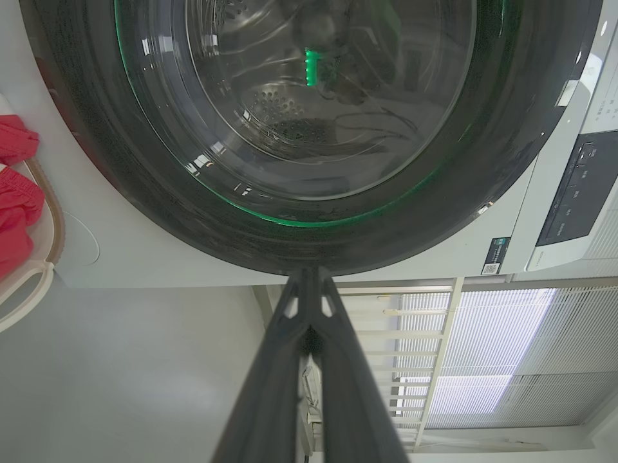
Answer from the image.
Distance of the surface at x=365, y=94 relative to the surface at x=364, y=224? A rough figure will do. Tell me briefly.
Measured point to point, the surface at x=364, y=224 and the surface at x=365, y=94 are 0.15 m apart.
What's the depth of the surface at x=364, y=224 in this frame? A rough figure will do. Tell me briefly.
The surface at x=364, y=224 appears at a camera distance of 0.37 m.
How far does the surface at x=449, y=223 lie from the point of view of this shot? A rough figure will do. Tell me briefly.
Looking through the camera, the surface at x=449, y=223 is about 0.36 m away.
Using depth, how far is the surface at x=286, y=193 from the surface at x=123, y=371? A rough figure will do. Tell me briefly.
Straight-line distance, the surface at x=286, y=193 to the surface at x=123, y=371: 0.61 m.
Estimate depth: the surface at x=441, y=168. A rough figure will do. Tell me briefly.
The surface at x=441, y=168 has a depth from the camera of 0.33 m.
